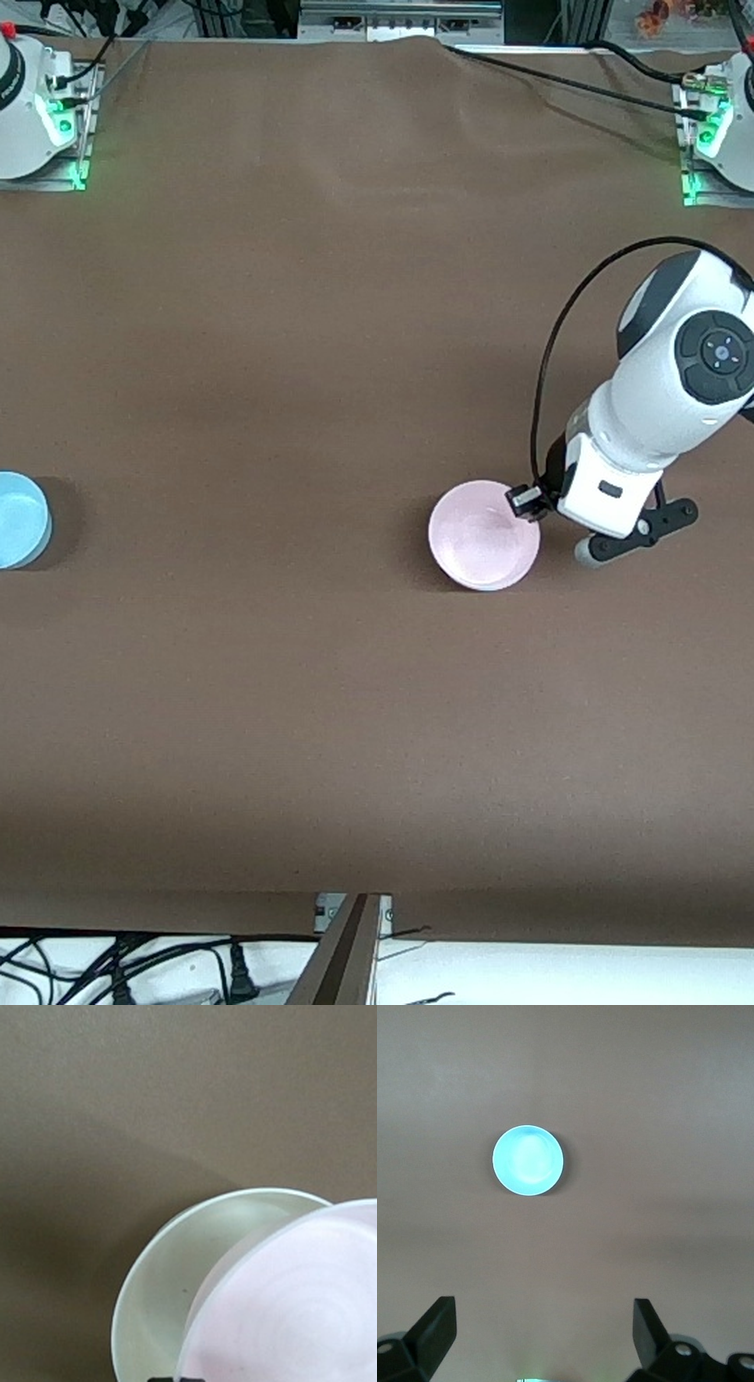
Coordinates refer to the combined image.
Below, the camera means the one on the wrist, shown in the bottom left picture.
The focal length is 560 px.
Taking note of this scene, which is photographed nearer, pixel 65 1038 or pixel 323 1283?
pixel 323 1283

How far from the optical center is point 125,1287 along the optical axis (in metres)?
0.233

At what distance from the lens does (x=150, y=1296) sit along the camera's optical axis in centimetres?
24.2

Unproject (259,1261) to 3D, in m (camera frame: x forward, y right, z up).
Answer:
(0.190, 0.024, -0.023)

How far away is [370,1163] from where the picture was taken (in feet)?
0.886

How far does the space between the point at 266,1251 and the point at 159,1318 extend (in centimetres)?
7.7

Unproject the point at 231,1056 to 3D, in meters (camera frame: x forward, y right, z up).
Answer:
(0.250, 0.019, 0.061)

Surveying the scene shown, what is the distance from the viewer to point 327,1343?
20.0cm

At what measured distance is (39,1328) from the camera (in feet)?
0.834

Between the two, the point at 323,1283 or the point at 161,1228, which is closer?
the point at 323,1283

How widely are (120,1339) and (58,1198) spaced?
0.219 ft

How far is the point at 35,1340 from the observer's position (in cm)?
25.5

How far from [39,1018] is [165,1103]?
0.062 meters

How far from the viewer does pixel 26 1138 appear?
0.240 metres

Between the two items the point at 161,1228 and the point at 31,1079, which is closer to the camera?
the point at 31,1079

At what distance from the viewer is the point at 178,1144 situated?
25.2 cm

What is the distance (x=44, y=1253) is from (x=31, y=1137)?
0.052 meters
